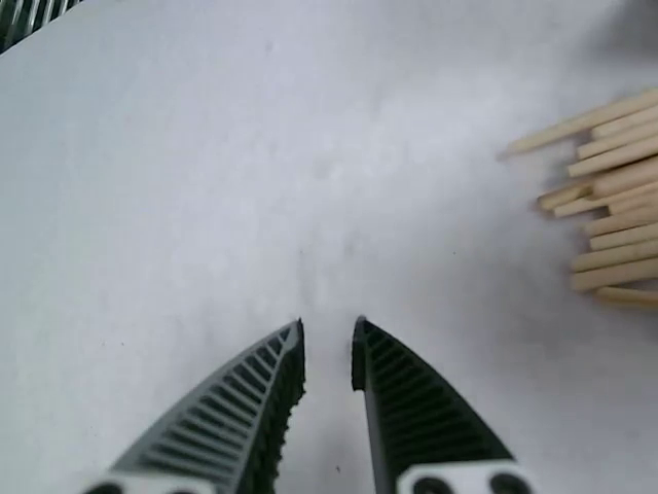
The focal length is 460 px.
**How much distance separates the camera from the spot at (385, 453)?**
Approx. 0.085 m

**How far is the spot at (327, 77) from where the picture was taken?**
Approx. 0.219 m

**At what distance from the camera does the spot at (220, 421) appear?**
Approx. 0.094 m

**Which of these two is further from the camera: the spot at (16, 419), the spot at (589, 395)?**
The spot at (16, 419)

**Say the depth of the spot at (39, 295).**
Approx. 0.244 m

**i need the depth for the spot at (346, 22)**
Approx. 0.228 m

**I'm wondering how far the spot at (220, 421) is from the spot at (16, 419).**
Approx. 0.180 m

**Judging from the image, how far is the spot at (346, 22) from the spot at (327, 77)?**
Approx. 0.033 m

